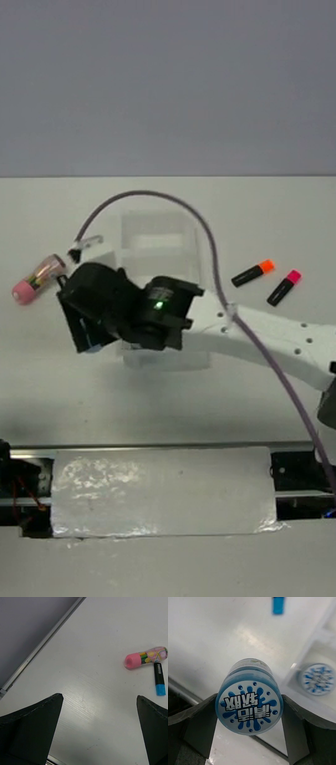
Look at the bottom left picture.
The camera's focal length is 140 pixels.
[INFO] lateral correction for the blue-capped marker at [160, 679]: right 7 inches
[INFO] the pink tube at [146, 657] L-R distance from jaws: right 5 inches
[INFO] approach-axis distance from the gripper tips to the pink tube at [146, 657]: 9 inches
